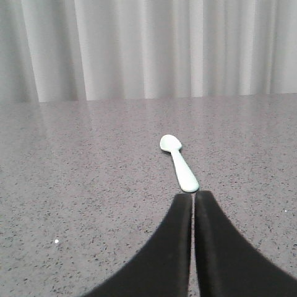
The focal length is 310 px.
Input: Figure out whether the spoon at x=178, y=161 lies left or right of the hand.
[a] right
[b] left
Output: [b]
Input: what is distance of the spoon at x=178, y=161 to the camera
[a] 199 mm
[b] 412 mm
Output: [b]
